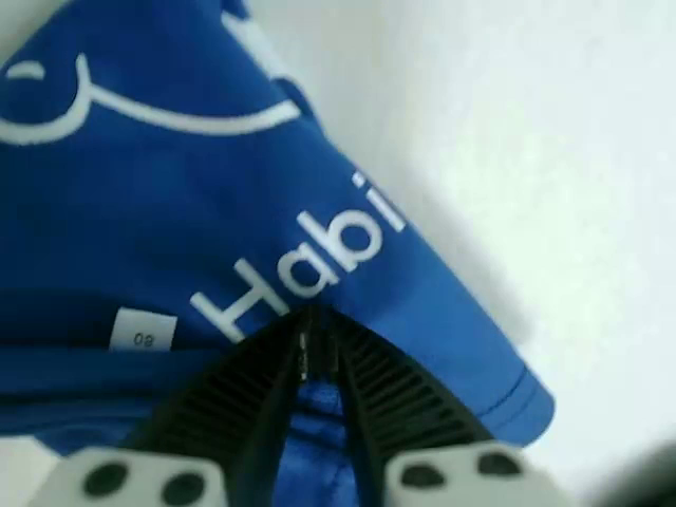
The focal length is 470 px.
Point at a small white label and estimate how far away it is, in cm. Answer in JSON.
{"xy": [144, 332], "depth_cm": 13.1}
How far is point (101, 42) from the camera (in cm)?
10.3
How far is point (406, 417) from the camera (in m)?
0.090
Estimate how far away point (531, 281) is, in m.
0.144
